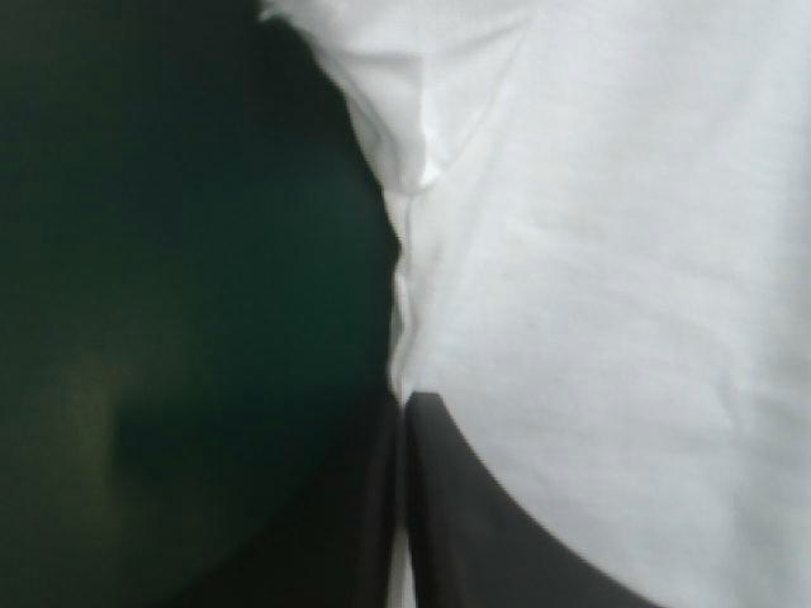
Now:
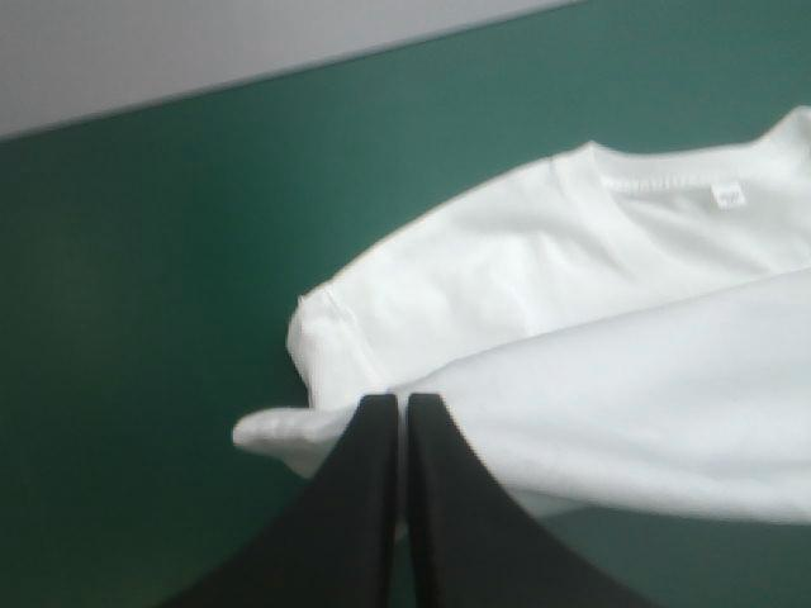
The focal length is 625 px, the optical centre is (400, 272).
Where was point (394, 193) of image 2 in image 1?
out of view
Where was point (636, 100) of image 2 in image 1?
out of view
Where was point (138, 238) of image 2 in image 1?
out of view
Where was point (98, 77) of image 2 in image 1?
out of view
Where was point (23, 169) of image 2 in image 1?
out of view
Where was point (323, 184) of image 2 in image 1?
out of view
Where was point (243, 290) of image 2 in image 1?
out of view
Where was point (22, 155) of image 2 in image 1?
out of view
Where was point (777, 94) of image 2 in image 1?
out of view
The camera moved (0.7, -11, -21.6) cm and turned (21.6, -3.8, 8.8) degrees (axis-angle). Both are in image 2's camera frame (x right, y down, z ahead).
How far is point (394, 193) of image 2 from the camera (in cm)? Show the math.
Same point in image 1: out of view, so can't triangulate
Depth by eye: about 39.6 cm
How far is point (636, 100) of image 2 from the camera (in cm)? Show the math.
Same point in image 1: out of view, so can't triangulate
Depth by eye: about 41.6 cm
